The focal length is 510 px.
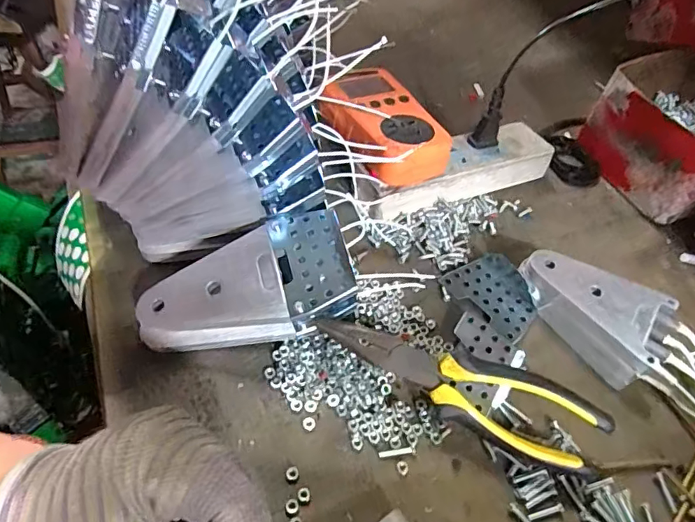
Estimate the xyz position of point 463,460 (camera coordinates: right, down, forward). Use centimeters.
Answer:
(7.0, 12.1, 30.7)

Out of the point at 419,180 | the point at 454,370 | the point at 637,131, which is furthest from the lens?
the point at 637,131

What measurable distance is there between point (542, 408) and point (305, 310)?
0.171 m

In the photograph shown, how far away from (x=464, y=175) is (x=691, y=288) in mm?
212

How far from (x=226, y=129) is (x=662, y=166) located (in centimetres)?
37.9

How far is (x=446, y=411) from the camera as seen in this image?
30.3cm

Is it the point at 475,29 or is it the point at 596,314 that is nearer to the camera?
the point at 596,314

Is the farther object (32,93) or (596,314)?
(32,93)

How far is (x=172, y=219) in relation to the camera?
1.115 ft

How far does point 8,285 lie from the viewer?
0.846m

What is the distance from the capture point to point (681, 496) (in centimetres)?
30.7

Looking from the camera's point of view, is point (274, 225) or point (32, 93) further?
point (32, 93)

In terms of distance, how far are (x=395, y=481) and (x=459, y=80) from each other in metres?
0.462

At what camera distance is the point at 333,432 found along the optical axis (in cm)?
30.5

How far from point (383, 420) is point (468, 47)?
1.651 ft

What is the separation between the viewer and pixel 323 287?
31.0cm

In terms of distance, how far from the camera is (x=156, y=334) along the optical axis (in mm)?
316

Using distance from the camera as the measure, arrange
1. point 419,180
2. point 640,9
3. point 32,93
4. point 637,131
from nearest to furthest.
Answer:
point 419,180 < point 637,131 < point 640,9 < point 32,93

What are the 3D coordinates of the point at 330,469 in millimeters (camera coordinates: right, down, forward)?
(-10, 121, 292)

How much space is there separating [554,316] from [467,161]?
0.485 ft

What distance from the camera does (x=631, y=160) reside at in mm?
467

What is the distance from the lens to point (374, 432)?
30.8cm

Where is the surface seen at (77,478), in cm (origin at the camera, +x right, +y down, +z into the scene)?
(-10.8, 8.7, 20.2)
